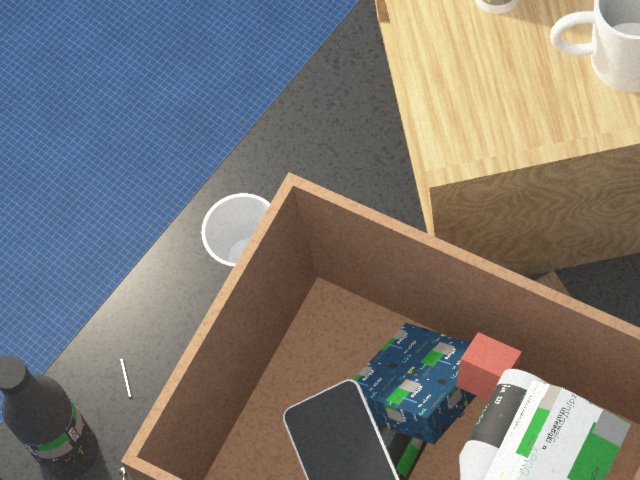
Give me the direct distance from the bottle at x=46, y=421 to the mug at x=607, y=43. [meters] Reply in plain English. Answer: The Euclidean distance from the bottle at x=46, y=421 to the mug at x=607, y=43 measures 0.60m.
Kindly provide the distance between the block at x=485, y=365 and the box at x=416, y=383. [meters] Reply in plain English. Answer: Going straight from the block at x=485, y=365 to the box at x=416, y=383 covers 0.08m.
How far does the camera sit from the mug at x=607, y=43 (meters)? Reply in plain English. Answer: Relative to the camera, the mug at x=607, y=43 sits at a depth of 1.58m.
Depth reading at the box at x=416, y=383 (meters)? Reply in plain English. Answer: Looking through the camera, the box at x=416, y=383 is about 1.69m away.
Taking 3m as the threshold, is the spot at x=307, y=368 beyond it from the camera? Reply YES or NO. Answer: NO.
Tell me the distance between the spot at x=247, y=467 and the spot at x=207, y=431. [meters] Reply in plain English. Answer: Between the spot at x=247, y=467 and the spot at x=207, y=431, the distance is 0.08m.
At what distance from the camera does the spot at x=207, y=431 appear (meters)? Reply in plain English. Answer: Along the camera's viewing axis, the spot at x=207, y=431 is 1.74m out.
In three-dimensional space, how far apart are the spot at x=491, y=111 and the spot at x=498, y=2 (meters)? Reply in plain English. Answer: The distance of the spot at x=491, y=111 from the spot at x=498, y=2 is about 0.10m.
